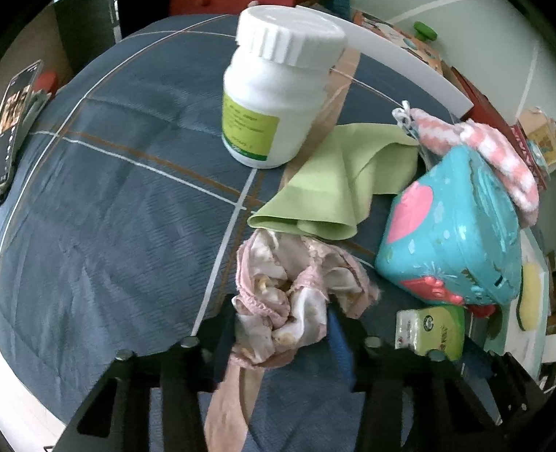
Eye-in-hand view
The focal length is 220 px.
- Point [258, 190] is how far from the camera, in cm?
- It's roughly 14.7 centimetres from the lens.
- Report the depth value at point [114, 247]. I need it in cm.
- 11.2 centimetres.
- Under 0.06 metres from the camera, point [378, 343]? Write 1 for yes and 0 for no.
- 0
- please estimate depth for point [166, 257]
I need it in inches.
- Around 4.7 inches.
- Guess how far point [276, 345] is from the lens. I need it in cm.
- Around 9.6 centimetres.
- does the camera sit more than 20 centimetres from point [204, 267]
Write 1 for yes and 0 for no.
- 0
